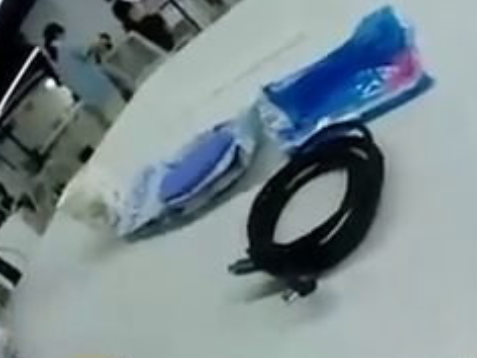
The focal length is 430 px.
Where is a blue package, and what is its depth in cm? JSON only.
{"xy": [372, 71], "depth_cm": 31.0}
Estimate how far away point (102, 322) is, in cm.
36.4
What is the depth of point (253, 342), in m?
0.22
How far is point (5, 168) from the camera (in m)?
4.75
